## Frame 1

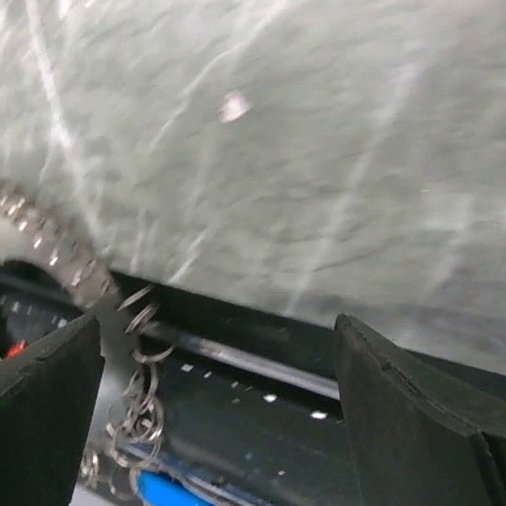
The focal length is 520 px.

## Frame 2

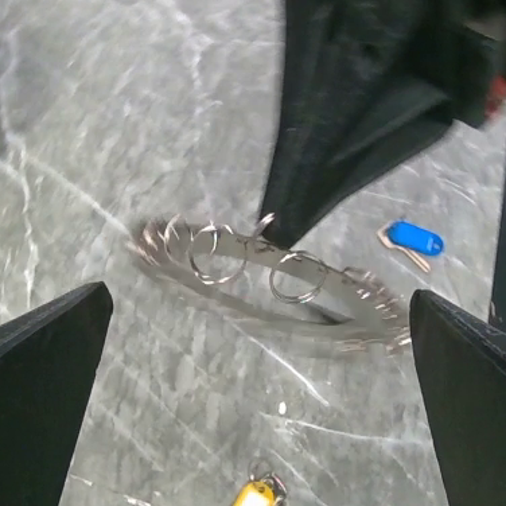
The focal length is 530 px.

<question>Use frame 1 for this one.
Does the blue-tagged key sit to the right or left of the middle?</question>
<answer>left</answer>
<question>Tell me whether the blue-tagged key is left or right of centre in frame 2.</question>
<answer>right</answer>
